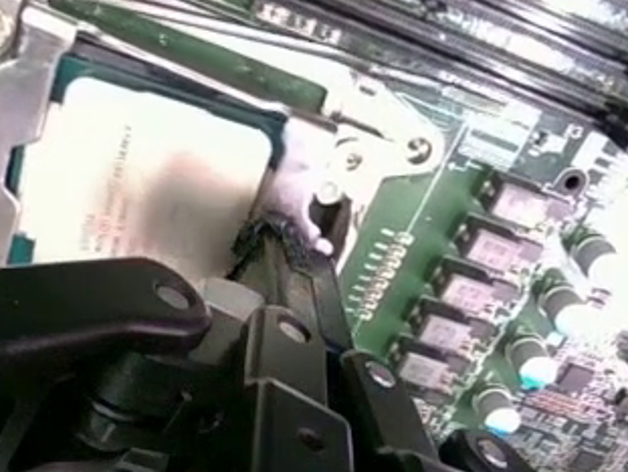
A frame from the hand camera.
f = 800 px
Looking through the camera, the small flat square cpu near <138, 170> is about 15 centimeters away.
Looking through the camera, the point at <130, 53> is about 14 centimeters away.
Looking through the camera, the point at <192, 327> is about 11 centimeters away.
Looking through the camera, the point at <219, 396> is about 11 centimeters away.
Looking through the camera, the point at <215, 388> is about 11 centimeters away.
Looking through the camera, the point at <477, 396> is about 19 centimeters away.
